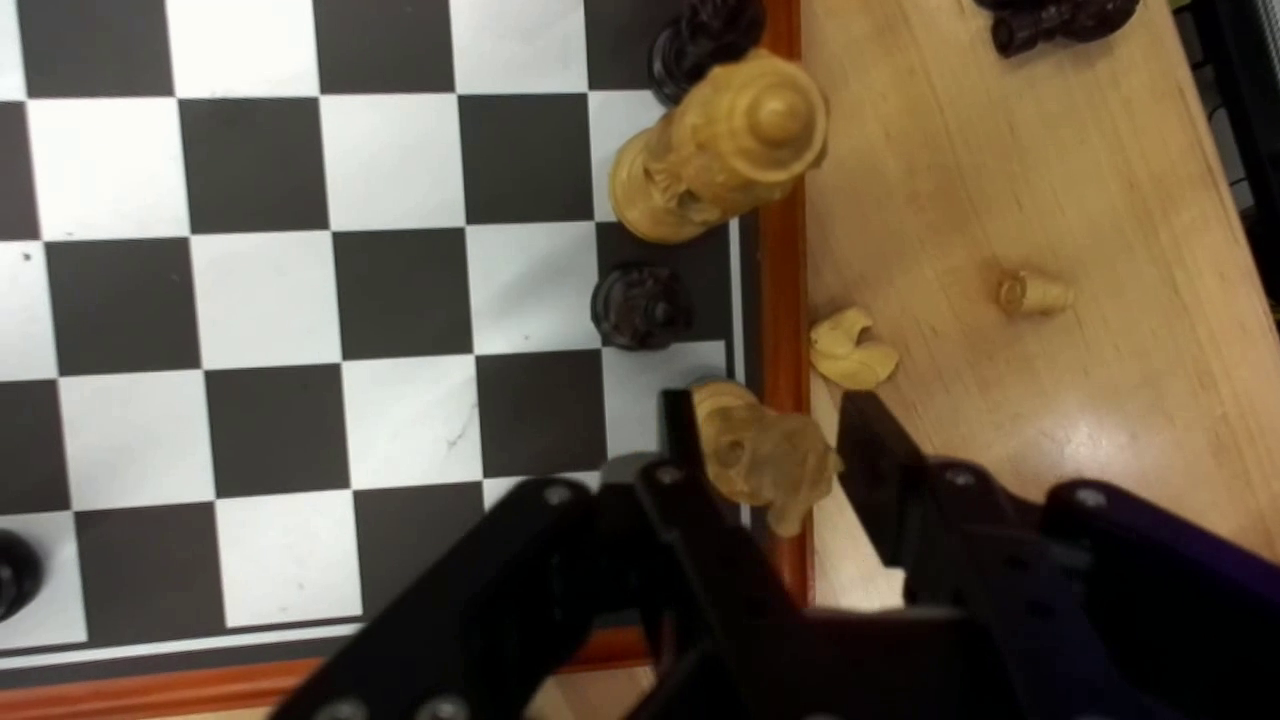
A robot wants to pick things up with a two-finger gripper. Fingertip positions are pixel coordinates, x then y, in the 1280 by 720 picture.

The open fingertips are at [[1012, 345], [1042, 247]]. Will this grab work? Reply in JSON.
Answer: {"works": true}

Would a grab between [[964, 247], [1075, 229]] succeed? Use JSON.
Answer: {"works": false, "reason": "misses"}

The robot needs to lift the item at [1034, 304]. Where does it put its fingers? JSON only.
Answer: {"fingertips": [[1022, 342], [1034, 246]]}

